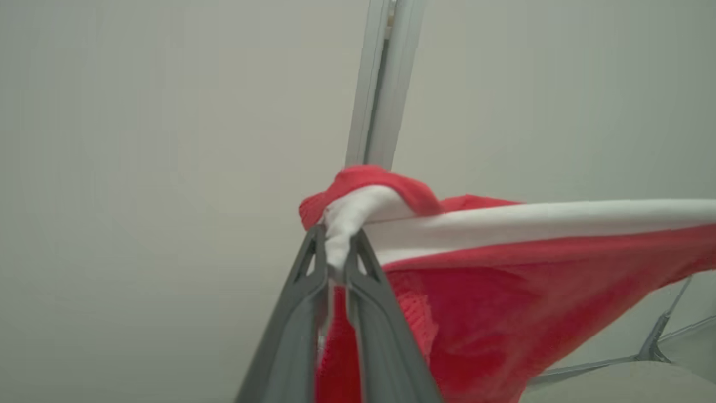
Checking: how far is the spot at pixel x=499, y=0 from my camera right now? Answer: About 0.472 m.
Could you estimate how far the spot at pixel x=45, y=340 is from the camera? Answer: About 0.390 m.
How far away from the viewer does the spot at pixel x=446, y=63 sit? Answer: About 0.477 m.
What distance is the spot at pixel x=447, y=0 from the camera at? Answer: About 0.445 m.
